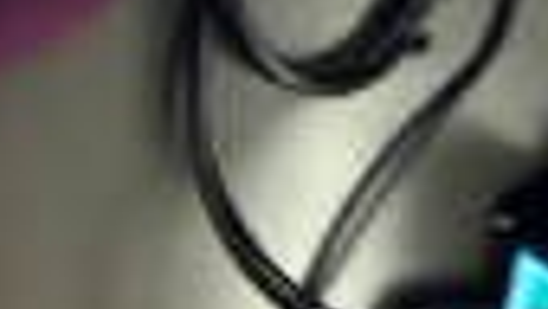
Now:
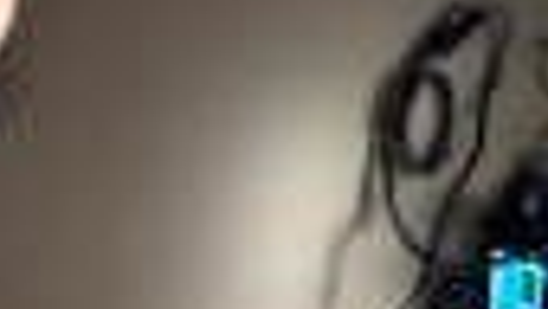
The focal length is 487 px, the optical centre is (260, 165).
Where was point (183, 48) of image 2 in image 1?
out of view
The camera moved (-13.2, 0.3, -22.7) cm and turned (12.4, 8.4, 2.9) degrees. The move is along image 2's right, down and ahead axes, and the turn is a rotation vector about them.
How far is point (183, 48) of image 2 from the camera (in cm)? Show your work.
In image 1: out of view, so can't triangulate
Depth ~ 24.9 cm
